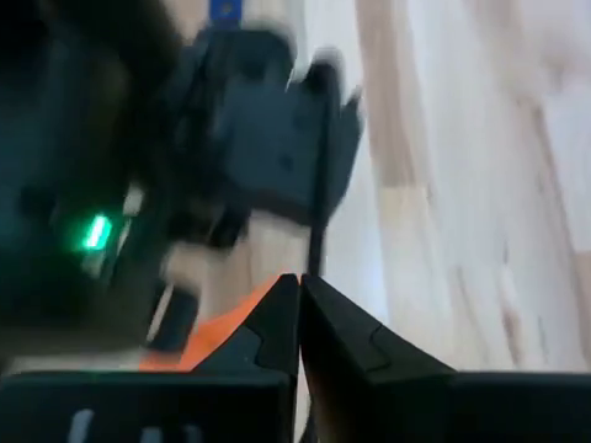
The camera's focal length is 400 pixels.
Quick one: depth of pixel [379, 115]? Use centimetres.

33.1 centimetres

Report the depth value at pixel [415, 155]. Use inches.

12.6 inches

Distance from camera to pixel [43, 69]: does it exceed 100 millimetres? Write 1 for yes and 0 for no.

0

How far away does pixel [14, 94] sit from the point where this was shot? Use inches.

2.7 inches

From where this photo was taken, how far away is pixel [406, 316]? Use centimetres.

29.1 centimetres

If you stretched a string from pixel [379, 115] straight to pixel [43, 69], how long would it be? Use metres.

0.288 metres

